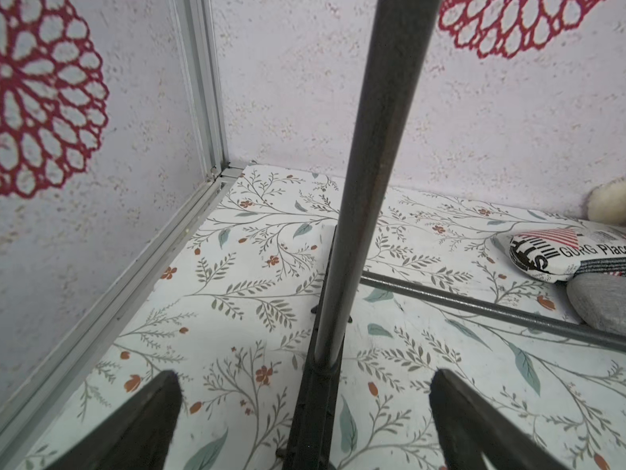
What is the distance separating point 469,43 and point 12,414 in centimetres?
57.5

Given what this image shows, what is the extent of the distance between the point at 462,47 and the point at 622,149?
0.28m

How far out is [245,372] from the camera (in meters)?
0.20

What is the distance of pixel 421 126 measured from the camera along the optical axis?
1.340 ft

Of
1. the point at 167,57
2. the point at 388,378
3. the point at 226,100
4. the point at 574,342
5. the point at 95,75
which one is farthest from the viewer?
the point at 226,100

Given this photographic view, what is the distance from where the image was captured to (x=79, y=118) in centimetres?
24.6

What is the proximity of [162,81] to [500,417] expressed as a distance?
42.2cm

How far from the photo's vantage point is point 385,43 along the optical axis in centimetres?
6.5

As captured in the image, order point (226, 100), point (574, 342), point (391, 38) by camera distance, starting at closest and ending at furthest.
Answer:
point (391, 38) < point (574, 342) < point (226, 100)

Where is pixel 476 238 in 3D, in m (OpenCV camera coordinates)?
(0.205, 0.005, 0.334)

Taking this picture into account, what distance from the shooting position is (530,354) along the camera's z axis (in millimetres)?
224

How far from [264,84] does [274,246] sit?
25.4 cm

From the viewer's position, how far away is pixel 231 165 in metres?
0.49

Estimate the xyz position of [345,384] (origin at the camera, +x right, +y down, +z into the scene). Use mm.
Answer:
(24, 105, 201)

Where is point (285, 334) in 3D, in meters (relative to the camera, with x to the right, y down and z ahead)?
(-0.024, 0.080, 0.227)

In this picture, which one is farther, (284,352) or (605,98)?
(605,98)

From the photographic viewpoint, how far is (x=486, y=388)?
20.3 centimetres

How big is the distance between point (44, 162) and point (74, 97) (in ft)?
0.20

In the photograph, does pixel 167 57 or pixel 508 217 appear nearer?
pixel 167 57

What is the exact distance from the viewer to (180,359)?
208mm

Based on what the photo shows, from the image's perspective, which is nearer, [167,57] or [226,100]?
[167,57]

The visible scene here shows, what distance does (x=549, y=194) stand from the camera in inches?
17.12

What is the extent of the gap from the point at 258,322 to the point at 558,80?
0.47 m
